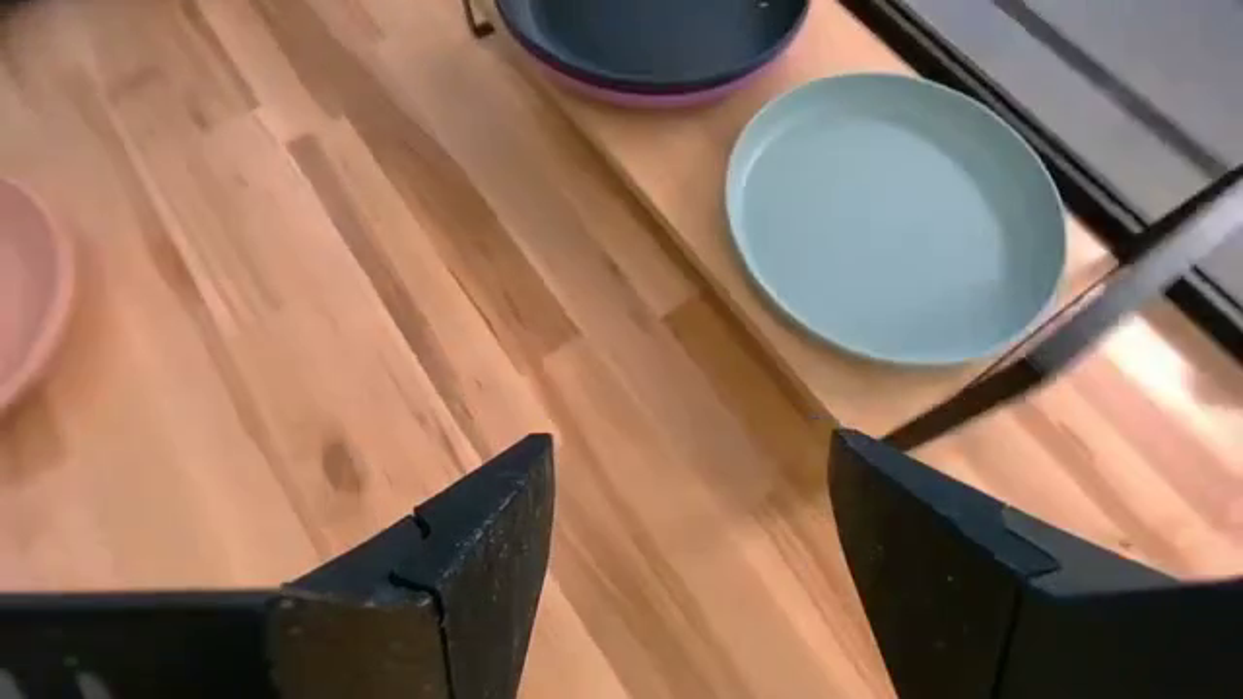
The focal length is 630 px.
Is the purple plate at (x=663, y=99) found to the left or right of the blue-green plate at (x=894, y=214) in this wrist-cam image?
=> left
Does the blue-green plate at (x=894, y=214) measure over 94 mm across?
=> yes
Which vertical direction in the frame gets the purple plate at (x=663, y=99) over to the blue-green plate at (x=894, y=214)?
=> down
